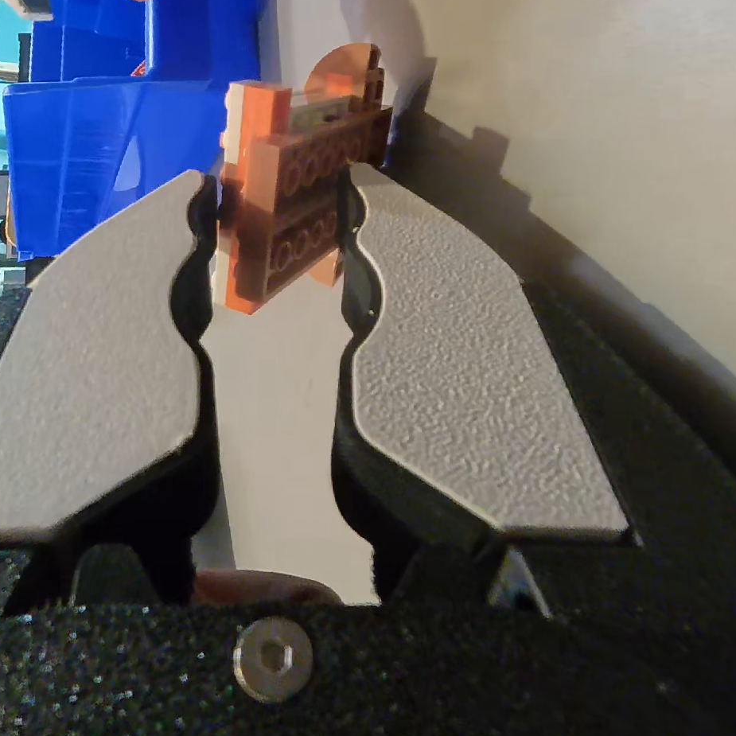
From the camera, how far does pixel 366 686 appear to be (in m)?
0.06

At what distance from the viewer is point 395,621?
0.193 ft

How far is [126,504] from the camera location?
0.07 meters

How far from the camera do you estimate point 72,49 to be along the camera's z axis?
17.89 inches

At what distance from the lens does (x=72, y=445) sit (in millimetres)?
71

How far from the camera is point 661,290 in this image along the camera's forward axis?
4.10 inches

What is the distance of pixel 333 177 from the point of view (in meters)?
0.14

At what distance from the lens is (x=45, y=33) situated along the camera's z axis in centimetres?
44.7

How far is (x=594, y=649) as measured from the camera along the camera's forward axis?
0.06 m
